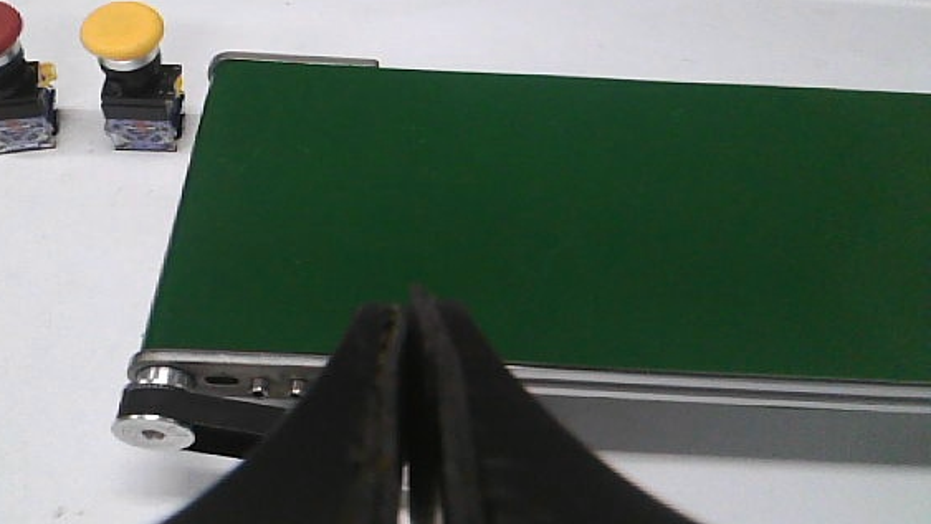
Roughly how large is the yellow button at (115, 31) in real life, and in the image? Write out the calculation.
True size ≈ 3.7 cm
Opposite edges: (81, 31), (162, 31)
Size in pixels = 162 - 81 = 81 px
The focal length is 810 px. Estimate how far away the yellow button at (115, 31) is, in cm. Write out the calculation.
Depth = focal length × true size / size in pixels = 810 × 3.7 / 81 = 37.0 cm
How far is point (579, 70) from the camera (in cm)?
48.9
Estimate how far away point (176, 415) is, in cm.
27.3
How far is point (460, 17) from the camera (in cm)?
51.5
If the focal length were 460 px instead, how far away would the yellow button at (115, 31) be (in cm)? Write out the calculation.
Depth = focal length × true size / size in pixels = 460 × 3.7 / 81 = 21.0 cm
